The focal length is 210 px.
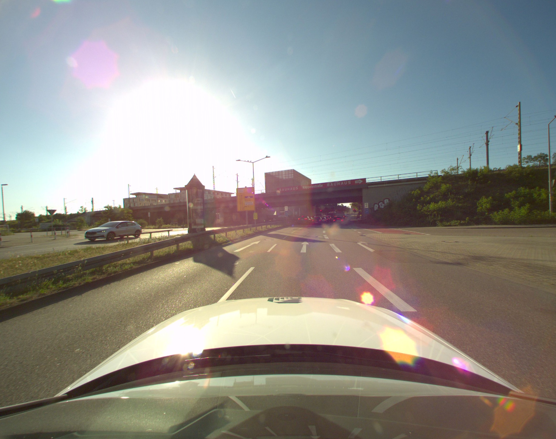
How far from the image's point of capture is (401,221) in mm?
25612

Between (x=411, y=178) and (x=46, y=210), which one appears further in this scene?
(x=411, y=178)

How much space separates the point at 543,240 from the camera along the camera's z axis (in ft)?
34.4

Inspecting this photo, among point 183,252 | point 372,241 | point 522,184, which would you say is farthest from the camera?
point 522,184

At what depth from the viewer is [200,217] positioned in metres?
18.5

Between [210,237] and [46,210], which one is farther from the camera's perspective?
[46,210]

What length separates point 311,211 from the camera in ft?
217

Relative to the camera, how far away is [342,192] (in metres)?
40.3

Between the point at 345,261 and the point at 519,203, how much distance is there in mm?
25163

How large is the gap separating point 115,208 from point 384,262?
70.8 m

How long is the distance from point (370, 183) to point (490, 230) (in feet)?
68.8

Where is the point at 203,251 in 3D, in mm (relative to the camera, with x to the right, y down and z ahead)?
(-3629, 1548, 9653)

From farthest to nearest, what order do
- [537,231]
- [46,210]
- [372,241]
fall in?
[46,210]
[537,231]
[372,241]

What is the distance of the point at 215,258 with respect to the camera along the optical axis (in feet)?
26.7

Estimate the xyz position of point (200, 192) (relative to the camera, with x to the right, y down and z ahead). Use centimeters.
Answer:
(-729, -228, 1858)

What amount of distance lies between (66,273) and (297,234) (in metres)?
16.0

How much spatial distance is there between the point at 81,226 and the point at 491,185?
84.0 m

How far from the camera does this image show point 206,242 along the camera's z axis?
12536 mm

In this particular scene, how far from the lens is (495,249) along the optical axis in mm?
8530

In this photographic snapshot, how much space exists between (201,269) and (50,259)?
6093 millimetres

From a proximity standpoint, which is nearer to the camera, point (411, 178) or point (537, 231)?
point (537, 231)

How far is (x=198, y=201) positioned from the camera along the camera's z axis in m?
18.4

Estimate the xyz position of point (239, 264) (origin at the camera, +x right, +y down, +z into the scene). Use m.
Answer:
(-1.42, 1.53, 6.94)
